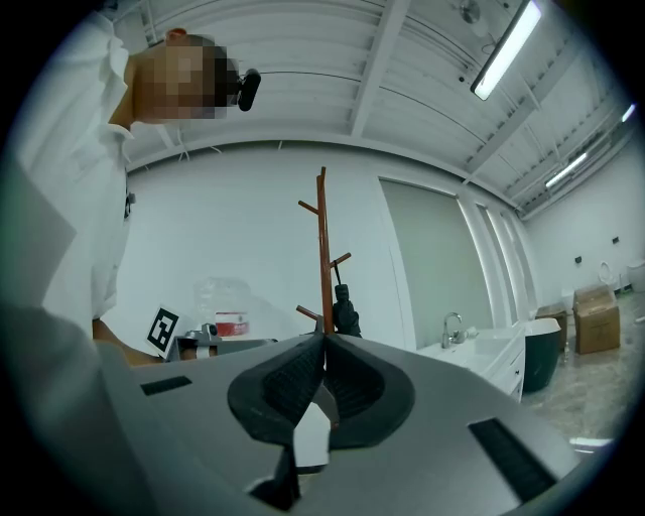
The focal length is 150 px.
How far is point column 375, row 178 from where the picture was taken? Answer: 1.375m
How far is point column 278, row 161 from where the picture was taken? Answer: 1.281m
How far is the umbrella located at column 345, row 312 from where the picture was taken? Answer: 0.417m
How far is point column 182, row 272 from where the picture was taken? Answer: 0.808m
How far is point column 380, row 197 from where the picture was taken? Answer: 1.287m
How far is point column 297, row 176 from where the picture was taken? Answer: 1.237m
